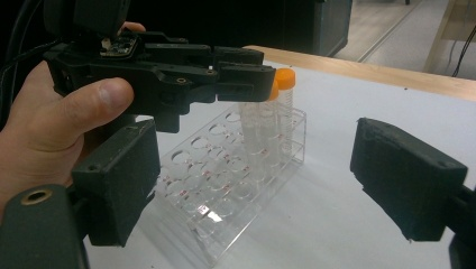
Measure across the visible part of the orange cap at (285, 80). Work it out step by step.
Physical size: about 1.9 cm
Endpoints: (285, 68), (285, 89)
Size in the image = 89 - 68 = 21 px
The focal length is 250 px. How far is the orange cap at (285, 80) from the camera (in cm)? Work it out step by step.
Distance = focal length * physical size / size in the image = 250 * 1.9 / 21 = 22.6 cm
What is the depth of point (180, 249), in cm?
22.9
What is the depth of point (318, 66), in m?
0.502
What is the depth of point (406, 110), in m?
0.332
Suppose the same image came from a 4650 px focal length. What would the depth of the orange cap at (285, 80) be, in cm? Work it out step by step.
Distance = focal length * physical size / size in the image = 4650 * 1.9 / 21 = 420.7 cm
